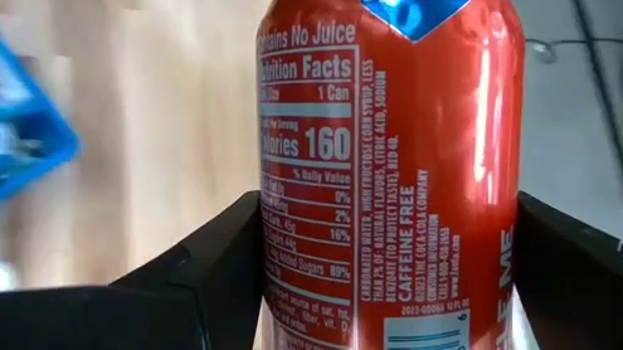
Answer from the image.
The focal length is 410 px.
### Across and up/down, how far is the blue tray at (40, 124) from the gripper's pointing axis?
10.3 inches left and 1.7 inches down

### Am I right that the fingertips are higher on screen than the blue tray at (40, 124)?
no

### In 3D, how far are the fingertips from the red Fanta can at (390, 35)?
2.0 inches

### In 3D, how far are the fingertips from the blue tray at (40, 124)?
13.2 inches

